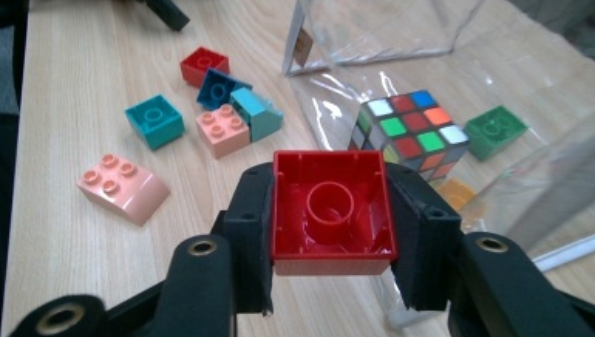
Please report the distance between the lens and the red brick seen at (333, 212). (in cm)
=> 10.5cm
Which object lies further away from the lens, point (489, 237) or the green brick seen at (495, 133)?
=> the green brick seen at (495, 133)
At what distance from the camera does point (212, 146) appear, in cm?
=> 25.5cm
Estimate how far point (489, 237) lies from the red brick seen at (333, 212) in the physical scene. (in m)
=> 0.046m
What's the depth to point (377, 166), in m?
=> 0.098m
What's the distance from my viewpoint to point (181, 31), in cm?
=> 36.5cm
